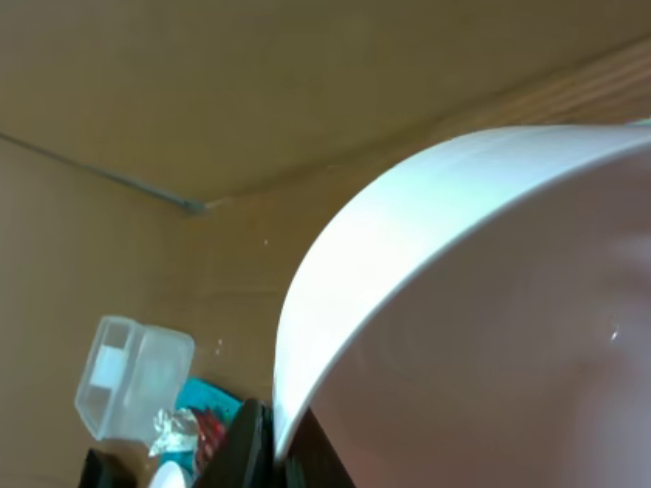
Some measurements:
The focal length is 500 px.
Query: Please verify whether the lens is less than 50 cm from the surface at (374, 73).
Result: Yes.
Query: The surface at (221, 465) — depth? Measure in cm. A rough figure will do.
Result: About 7 cm from the camera.
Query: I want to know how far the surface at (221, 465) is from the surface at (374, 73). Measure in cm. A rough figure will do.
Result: Best guess: 38 cm.
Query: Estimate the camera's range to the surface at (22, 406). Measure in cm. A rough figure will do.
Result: I'd estimate 98 cm.
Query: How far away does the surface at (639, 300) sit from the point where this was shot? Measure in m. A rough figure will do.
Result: Estimated at 0.14 m.
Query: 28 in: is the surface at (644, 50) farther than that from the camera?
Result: No.
